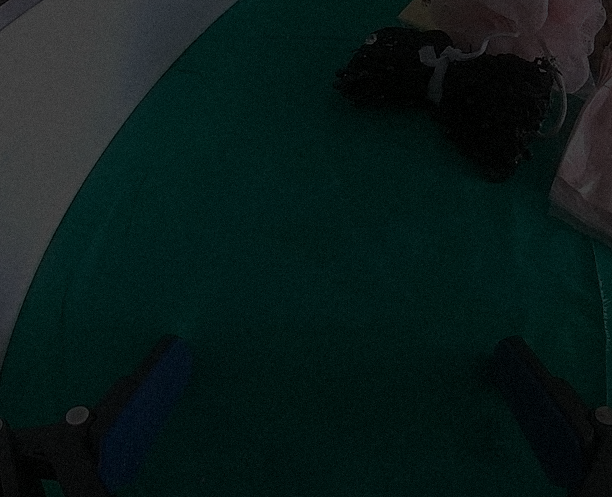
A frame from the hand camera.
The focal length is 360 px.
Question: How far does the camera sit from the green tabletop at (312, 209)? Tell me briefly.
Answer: I'd estimate 5.7 in.

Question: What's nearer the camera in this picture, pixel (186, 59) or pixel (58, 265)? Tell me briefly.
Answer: That would be pixel (58, 265).

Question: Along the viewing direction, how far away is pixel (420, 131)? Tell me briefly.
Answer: Around 6.7 in.

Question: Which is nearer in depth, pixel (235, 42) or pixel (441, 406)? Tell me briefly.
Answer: Pixel (441, 406) is closest.

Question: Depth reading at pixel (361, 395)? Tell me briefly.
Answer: Around 4.1 in.

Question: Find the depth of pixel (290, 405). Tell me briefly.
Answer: 4.1 in.

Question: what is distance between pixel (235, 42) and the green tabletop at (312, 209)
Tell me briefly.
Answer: Best guess: 7.2 in.

